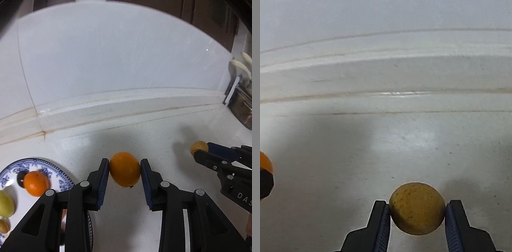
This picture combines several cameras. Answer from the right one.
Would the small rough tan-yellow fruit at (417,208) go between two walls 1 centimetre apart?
no
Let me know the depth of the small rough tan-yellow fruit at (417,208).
4.4 inches
